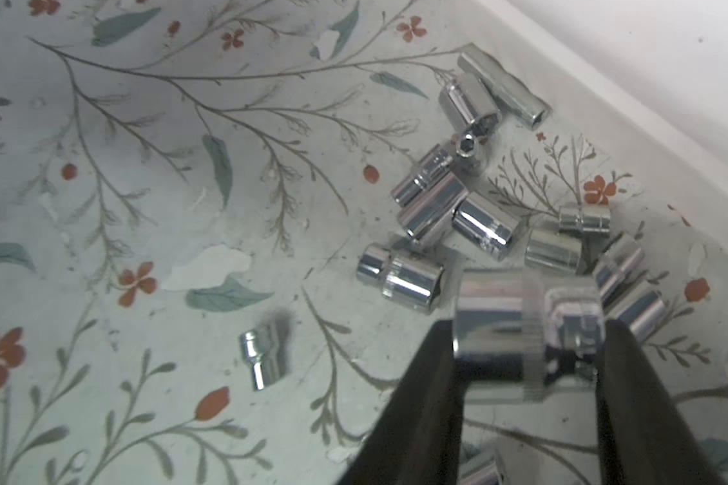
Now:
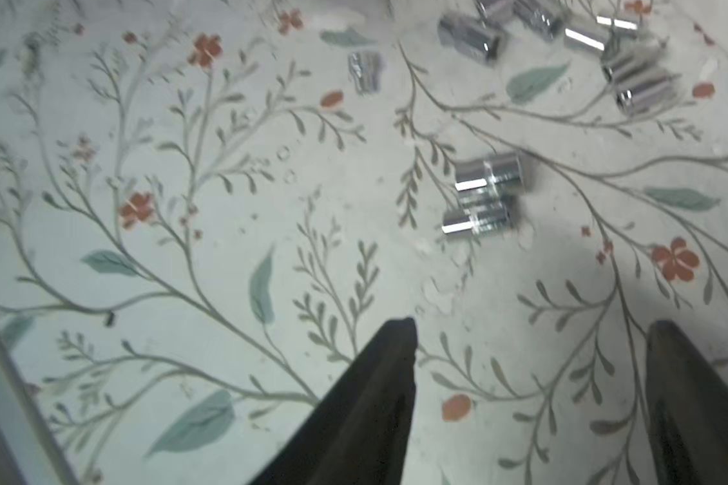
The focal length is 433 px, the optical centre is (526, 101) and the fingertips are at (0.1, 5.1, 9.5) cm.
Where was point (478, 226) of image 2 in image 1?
out of view
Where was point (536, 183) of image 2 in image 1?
out of view
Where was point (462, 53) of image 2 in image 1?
[395, 295]
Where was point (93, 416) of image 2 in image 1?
out of view
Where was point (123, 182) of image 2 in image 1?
out of view
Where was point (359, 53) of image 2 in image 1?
[251, 319]
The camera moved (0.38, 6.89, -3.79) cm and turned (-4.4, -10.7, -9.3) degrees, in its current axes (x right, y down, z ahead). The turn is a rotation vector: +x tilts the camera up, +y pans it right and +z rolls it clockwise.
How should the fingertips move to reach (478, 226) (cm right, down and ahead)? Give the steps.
In image 1: out of view, so can't triangulate
Depth by eye ≈ 17.5 cm
Right of the camera ≈ -1.9 cm
Down from the camera ≈ 4.7 cm
Offset = (right, down, depth) - fingertips = (-1.9, 4.7, 17.5) - (0.1, 5.1, 9.5) = (-2.0, -0.4, 8.0) cm
Between the fingers? no
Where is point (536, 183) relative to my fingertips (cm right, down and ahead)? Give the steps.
In image 1: out of view, so can't triangulate
Depth by eye ≈ 18.1 cm
Right of the camera ≈ 0.4 cm
Down from the camera ≈ 3.2 cm
Offset = (right, down, depth) - fingertips = (0.4, 3.2, 18.1) - (0.1, 5.1, 9.5) = (0.3, -1.9, 8.6) cm
Between the fingers? no
